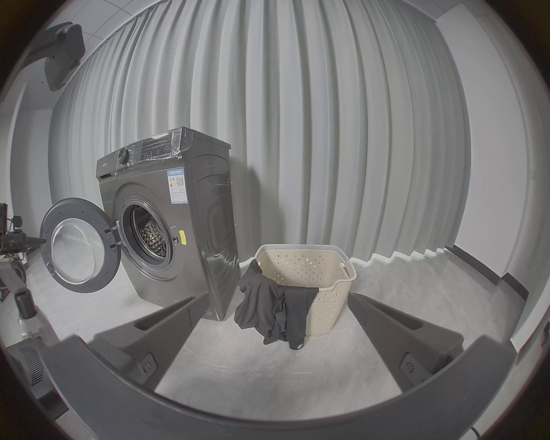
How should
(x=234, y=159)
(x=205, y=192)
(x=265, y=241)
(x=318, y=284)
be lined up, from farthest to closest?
(x=265, y=241) > (x=234, y=159) > (x=318, y=284) > (x=205, y=192)

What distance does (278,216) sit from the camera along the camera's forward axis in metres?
1.075

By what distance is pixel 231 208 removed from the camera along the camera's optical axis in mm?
826

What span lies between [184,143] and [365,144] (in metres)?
1.029

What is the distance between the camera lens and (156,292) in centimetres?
60.8

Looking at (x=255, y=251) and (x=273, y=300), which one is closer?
(x=273, y=300)

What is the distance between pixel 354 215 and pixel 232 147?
3.091 ft

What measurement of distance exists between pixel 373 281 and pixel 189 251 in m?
1.121

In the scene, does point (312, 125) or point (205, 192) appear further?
point (312, 125)

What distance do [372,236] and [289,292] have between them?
2.935ft

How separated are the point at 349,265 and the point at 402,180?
0.861 metres

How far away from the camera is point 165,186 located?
0.418 metres

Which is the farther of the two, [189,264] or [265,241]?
[265,241]

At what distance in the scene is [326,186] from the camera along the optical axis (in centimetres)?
92.1

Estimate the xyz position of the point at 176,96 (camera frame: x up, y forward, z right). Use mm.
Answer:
(861, 727, -702)

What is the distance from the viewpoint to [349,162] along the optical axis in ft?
2.903

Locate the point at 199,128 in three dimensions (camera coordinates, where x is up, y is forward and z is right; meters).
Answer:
(0.589, 0.808, -0.497)

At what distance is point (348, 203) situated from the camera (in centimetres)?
96.3

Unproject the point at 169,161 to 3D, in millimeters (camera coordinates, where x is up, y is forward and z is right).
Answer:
(182, 387, -336)

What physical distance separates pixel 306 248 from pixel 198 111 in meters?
1.064

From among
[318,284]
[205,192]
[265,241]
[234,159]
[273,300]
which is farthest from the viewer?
[265,241]

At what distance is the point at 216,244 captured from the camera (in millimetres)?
629

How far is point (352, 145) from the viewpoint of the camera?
84.4 centimetres
